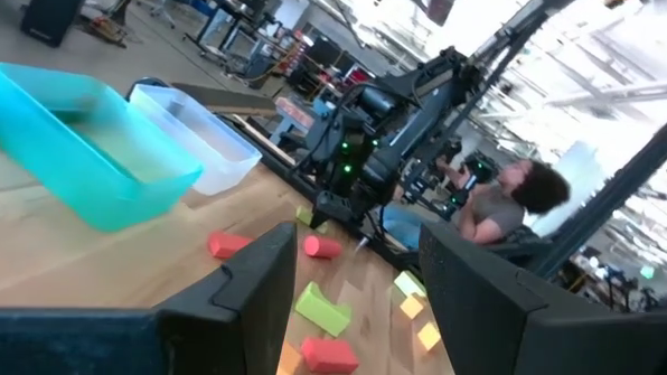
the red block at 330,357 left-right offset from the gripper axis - left: 0.01m
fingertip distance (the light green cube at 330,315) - 0.34m
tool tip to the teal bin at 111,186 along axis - 0.20m
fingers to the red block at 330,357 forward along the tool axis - 0.19m
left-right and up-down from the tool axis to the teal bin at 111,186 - left: 0.20m, down: 0.06m
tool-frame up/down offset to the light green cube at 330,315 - down: 0.24m
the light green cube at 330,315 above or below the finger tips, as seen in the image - below
